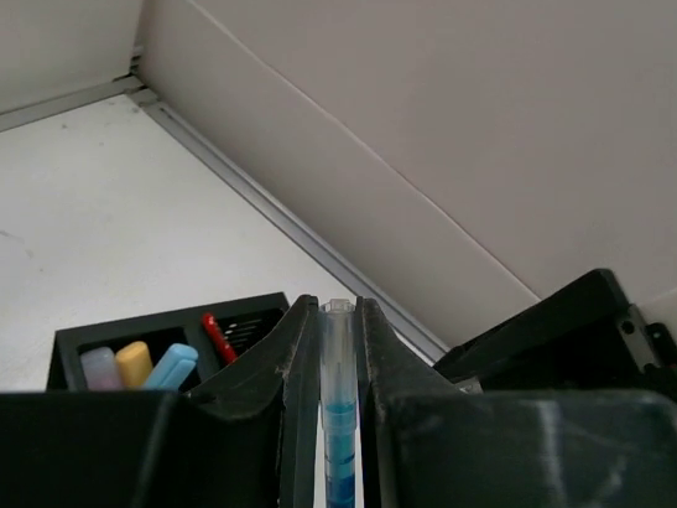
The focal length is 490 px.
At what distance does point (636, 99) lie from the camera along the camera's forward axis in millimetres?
478

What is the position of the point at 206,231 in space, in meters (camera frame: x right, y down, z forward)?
(-0.168, -0.029, 0.623)

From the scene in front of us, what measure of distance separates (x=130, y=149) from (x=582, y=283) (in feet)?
1.938

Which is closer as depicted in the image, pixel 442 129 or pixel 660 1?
pixel 660 1

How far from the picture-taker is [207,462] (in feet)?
0.159

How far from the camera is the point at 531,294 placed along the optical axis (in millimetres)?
640

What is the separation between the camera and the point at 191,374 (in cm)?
37.8

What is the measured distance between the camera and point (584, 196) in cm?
54.7

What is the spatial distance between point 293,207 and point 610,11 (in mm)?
472

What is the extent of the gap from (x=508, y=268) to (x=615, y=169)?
18.2 cm

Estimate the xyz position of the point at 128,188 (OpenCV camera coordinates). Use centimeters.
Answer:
(-25.7, -8.0, 60.3)

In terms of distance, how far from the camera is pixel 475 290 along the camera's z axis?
674mm

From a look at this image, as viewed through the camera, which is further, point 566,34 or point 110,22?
point 110,22

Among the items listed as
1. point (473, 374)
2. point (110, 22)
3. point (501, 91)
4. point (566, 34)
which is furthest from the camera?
point (110, 22)

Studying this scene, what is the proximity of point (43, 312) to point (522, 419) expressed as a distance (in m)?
0.530

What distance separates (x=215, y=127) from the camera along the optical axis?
73.9 centimetres

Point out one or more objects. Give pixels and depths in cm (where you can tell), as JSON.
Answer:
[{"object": "organizer", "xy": [160, 343], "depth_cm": 38.8}, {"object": "clear-and-blue pen", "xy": [338, 411]}]

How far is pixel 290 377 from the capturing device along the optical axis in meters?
0.086
